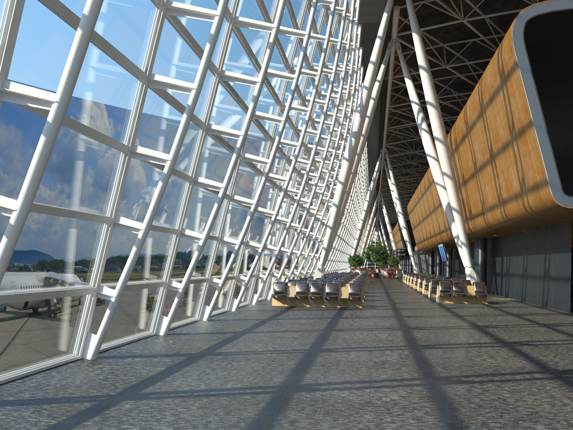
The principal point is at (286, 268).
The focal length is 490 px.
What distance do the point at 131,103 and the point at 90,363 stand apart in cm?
395

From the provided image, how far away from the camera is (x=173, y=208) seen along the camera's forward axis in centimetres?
986

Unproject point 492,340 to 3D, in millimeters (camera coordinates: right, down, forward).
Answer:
(4228, 1466, 10116)

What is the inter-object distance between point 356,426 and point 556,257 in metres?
15.8

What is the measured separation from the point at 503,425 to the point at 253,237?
1258 cm

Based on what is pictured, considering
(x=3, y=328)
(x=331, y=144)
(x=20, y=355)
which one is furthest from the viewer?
(x=331, y=144)

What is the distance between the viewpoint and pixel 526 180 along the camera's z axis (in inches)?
571

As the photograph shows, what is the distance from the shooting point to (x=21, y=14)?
4.95m

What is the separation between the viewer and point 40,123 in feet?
18.7

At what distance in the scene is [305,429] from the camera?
454cm

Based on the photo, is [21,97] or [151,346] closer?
[21,97]

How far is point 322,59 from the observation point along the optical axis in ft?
49.6

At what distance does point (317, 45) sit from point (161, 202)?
1202cm

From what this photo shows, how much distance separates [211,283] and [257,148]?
4257 mm

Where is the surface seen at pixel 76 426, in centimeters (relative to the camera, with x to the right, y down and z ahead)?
(-193, 146, 454)

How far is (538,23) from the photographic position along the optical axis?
1350cm

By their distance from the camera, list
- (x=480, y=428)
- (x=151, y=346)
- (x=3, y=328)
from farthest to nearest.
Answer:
(x=151, y=346), (x=3, y=328), (x=480, y=428)

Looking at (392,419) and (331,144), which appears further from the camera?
(331,144)

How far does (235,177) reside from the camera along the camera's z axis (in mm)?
12857

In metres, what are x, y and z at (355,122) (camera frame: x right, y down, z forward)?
(3.27, -6.95, 23.54)

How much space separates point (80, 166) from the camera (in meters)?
6.64

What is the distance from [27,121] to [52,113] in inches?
38.4

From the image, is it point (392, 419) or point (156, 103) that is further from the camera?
point (156, 103)
